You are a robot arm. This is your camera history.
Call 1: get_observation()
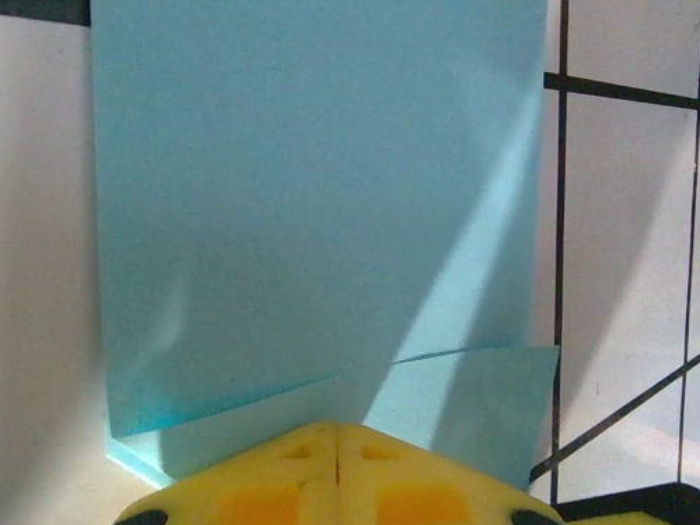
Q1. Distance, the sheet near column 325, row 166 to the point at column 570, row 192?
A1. 8.3 cm

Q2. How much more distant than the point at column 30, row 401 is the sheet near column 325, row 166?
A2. 2.6 cm

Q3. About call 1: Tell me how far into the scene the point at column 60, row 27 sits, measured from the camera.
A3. 6.1 cm

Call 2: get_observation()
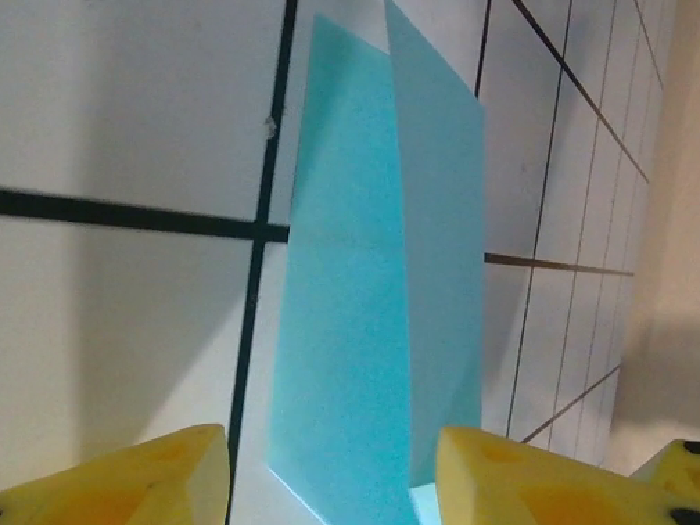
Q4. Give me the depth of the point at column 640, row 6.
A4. 42.7 cm

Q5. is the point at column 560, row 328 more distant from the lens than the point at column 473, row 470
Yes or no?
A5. yes

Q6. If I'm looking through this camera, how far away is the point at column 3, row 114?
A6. 6.8 cm

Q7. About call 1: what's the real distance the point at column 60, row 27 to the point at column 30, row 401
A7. 4.4 cm

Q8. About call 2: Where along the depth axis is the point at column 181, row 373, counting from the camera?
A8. 10.0 cm

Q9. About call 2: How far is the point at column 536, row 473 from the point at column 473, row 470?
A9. 0.8 cm

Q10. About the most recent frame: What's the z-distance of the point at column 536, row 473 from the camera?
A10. 7.5 cm

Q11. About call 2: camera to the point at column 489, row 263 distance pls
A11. 22.6 cm

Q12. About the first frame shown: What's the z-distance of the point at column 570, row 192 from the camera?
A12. 14.6 cm

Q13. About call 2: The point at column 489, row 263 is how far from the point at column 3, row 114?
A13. 18.9 cm

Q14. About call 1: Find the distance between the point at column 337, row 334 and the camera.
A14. 9.5 cm

